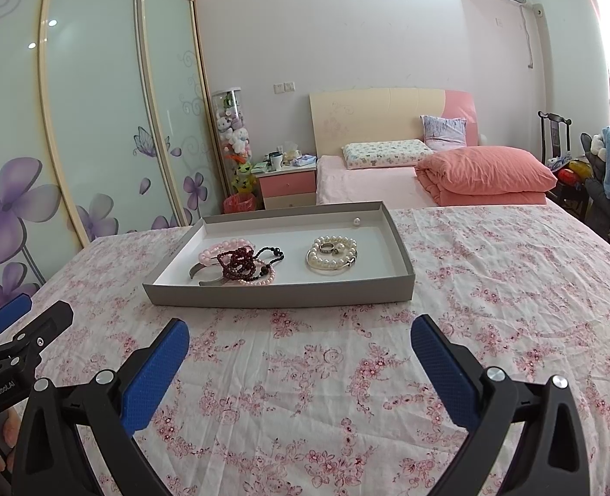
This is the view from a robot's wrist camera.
(1) From the camera, how far is the point at x=385, y=347?
Solution: 8.9 in.
(2) Distance, the point at x=479, y=51 to the point at x=217, y=49?
Solution: 95.7 in.
(3) Need to know the nearer one: the point at x=152, y=403 or the point at x=147, y=329.
Solution: The point at x=152, y=403.
(4) At what distance from the camera does the point at x=361, y=168 appear?
Solution: 69.8 in.
(5) what depth is the point at x=217, y=49 at
Solution: 70.4 in.
